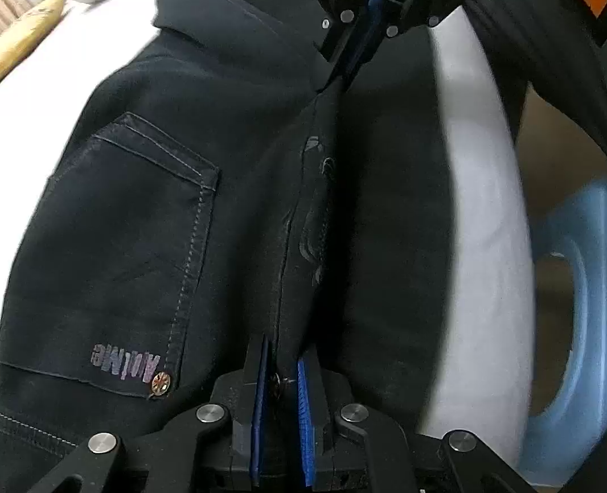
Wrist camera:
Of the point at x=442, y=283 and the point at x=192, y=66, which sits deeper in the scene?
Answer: The point at x=192, y=66
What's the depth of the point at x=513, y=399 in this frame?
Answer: Approximately 12 cm
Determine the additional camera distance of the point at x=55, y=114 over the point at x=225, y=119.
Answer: Approximately 18 cm
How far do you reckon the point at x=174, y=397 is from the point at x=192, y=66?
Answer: Approximately 18 cm
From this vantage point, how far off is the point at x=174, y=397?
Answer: Approximately 12 cm
